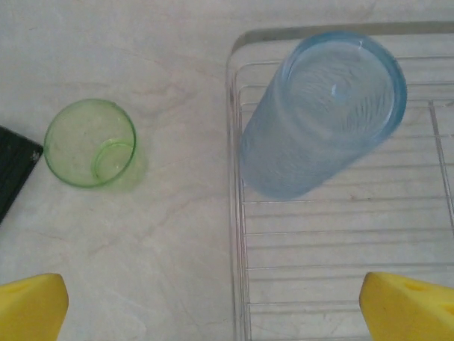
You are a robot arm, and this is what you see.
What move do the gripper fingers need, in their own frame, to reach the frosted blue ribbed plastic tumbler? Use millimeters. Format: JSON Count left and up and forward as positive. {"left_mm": -60, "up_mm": 42, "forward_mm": 80}
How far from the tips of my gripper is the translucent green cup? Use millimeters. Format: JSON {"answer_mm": 264}
